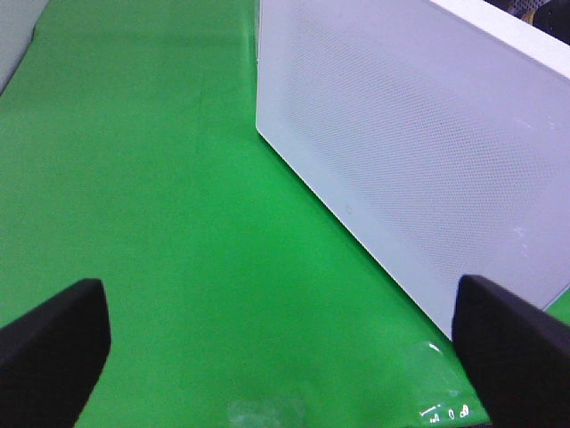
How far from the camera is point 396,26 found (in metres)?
0.29

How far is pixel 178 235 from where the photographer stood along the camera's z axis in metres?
0.44

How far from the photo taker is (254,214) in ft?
1.50

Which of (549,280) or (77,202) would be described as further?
(77,202)

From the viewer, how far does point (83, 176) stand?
0.49 m

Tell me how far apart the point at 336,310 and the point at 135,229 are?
8.39 inches

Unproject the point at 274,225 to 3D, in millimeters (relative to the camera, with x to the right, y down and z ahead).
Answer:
(-9, 31, 449)

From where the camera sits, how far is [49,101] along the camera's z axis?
57.8 cm

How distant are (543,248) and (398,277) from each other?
15.0 cm

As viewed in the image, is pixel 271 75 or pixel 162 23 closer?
pixel 271 75

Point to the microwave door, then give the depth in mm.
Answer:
(401,134), 327 mm

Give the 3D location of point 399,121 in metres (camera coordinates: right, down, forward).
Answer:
(0.085, -0.053, 0.324)

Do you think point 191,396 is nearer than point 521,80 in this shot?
No

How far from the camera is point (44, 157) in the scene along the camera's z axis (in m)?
0.51

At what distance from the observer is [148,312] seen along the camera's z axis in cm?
38.4

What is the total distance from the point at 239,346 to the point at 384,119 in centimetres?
21.7

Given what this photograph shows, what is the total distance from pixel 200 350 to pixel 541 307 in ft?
0.82

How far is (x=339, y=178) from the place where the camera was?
41.9cm
